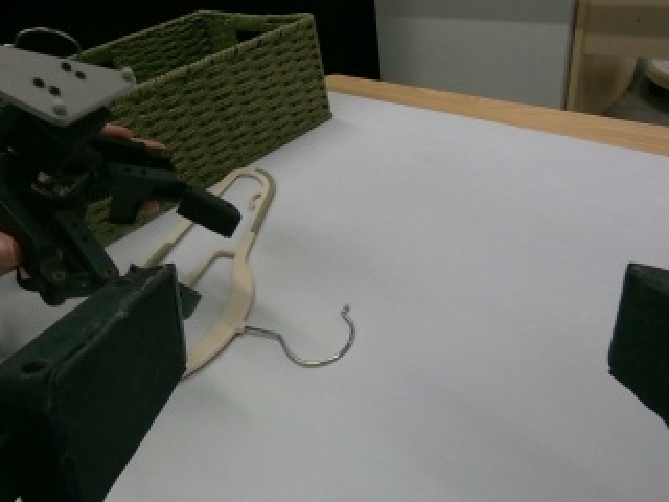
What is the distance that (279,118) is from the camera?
1.700ft

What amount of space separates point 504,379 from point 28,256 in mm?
267

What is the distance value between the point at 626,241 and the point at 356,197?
0.221 metres

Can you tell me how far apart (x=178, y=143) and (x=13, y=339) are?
0.721 ft

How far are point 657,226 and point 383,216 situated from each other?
0.205 metres

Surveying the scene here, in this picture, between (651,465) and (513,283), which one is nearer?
(651,465)

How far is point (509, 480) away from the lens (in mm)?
209

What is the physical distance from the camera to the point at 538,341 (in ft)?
0.864

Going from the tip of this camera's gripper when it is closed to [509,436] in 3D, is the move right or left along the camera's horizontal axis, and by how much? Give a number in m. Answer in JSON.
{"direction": "right", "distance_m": 0.074}

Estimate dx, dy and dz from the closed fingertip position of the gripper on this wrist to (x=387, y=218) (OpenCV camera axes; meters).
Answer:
(0.032, -0.034, 0.277)

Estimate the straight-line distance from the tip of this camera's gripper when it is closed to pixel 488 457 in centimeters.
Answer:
15.6

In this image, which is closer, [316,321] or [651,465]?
[651,465]

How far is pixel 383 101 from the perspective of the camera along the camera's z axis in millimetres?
584

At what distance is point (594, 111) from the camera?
61.37 inches

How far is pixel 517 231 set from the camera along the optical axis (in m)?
0.342

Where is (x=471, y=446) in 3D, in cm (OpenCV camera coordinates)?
(6.9, 9.8, 22.5)

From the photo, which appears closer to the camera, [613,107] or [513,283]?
[513,283]

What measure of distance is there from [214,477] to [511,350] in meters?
0.180

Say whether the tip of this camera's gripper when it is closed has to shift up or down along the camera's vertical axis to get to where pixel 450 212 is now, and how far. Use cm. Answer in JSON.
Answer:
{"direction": "up", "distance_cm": 3.9}

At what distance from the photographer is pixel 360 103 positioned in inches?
23.40

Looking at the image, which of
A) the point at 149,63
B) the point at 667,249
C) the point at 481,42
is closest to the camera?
the point at 667,249

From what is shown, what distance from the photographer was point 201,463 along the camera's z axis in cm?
25.0

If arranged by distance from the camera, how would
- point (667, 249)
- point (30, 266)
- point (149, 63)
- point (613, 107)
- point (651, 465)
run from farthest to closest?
point (613, 107)
point (149, 63)
point (667, 249)
point (30, 266)
point (651, 465)

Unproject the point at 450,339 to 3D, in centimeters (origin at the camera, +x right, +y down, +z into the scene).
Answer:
(7.2, 5.5, 27.8)

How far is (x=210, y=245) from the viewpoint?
40.9 cm

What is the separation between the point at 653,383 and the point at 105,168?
28.3 centimetres

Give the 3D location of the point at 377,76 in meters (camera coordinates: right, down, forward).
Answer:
(0.155, -0.623, 1.611)
